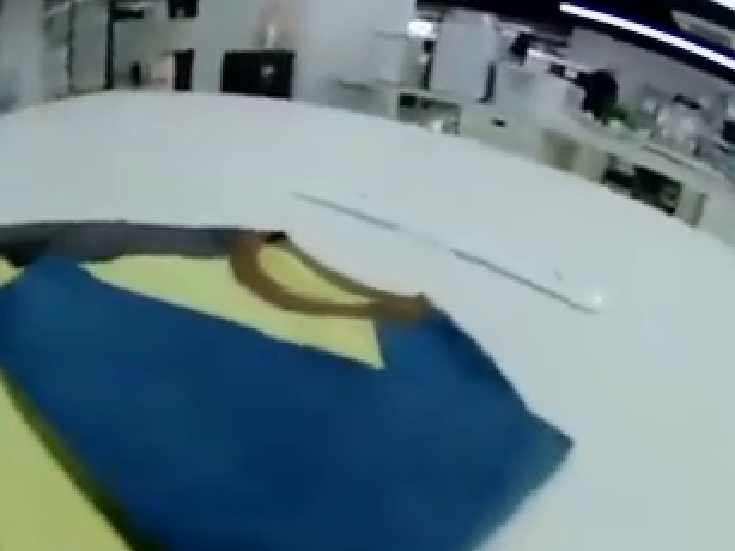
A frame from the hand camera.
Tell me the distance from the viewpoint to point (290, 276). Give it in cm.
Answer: Its depth is about 30.6 centimetres.
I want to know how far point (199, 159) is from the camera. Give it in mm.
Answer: It's 586 millimetres away.
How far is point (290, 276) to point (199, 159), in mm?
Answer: roughly 353 millimetres
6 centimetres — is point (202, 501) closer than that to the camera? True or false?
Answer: False
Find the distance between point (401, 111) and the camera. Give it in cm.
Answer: 313.0 centimetres.
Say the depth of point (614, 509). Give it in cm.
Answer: That's 17.4 centimetres.
